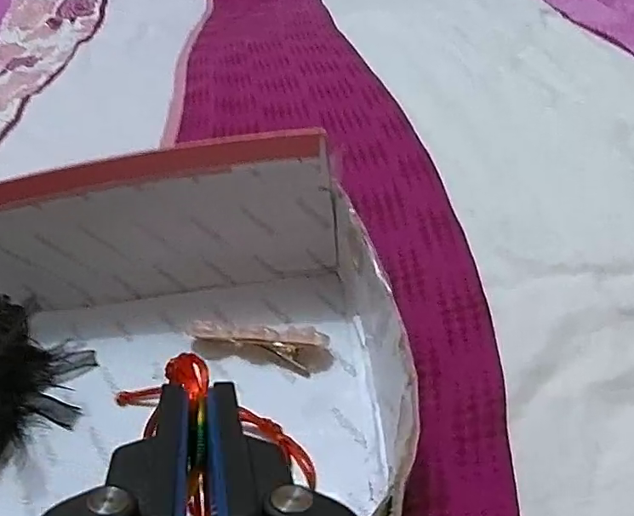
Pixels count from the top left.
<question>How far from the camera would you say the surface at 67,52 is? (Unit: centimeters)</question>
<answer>70.9cm</answer>
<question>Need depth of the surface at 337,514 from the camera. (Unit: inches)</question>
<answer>2.9in</answer>
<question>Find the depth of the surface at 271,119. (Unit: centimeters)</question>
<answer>39.9cm</answer>
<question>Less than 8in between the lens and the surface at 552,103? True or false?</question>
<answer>false</answer>
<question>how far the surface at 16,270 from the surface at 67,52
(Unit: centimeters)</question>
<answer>61.6cm</answer>
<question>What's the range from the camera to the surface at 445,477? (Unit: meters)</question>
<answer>0.175m</answer>
